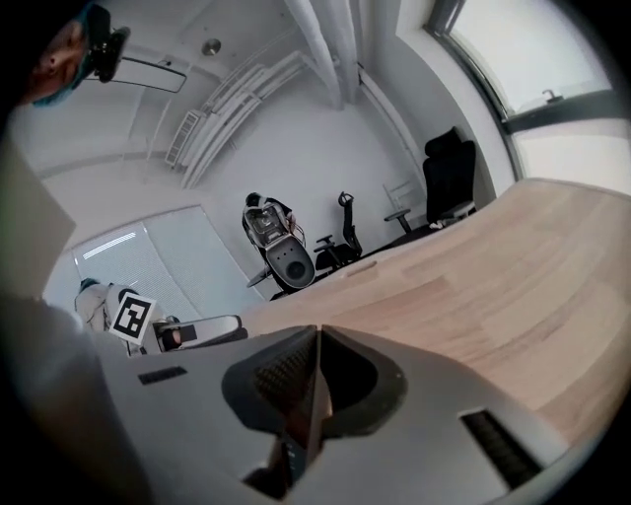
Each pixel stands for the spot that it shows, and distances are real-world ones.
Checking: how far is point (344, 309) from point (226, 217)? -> 277cm.
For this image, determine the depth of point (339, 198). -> 172cm.
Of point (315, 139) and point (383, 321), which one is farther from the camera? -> Point (315, 139).
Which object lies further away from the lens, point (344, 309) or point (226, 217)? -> Point (226, 217).
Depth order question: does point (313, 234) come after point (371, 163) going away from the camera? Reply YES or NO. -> YES.
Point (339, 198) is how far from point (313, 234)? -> 66cm.
